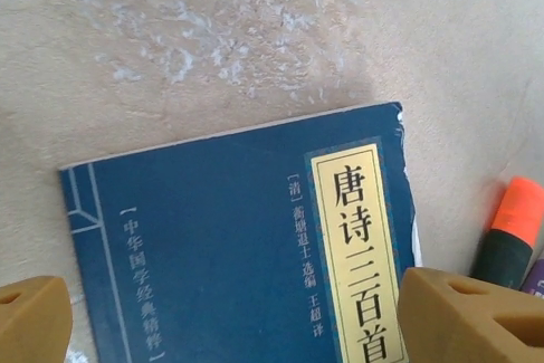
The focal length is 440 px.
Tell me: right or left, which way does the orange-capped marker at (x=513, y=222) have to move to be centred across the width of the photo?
left
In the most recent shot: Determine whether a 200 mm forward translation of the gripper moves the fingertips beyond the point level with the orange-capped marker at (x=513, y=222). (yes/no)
yes
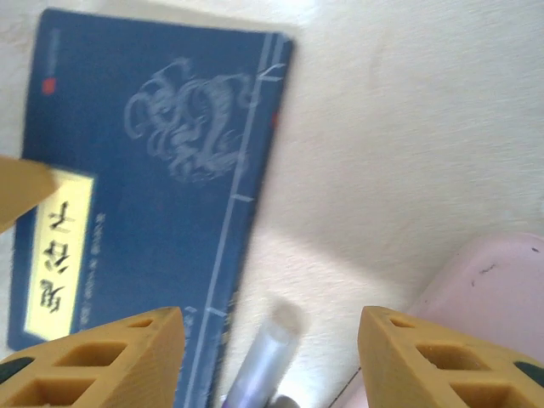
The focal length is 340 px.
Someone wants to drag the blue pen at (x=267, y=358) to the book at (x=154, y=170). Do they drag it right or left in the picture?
left
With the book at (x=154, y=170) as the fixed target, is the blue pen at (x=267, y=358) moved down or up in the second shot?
up
